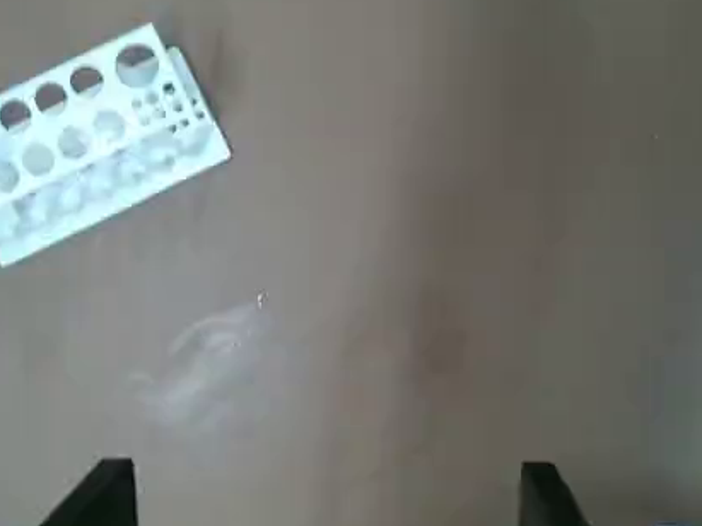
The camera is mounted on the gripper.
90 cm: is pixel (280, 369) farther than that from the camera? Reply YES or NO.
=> NO
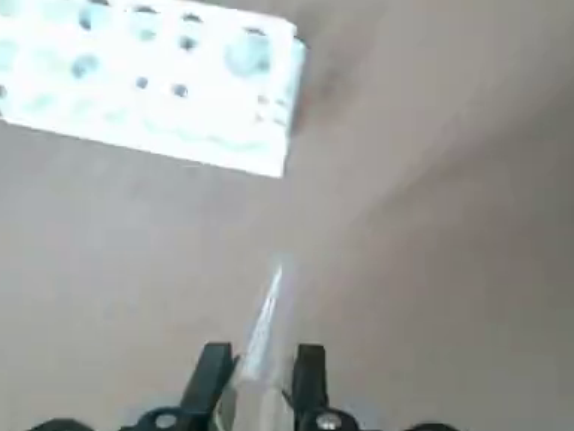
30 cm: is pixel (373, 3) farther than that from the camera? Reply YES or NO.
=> YES
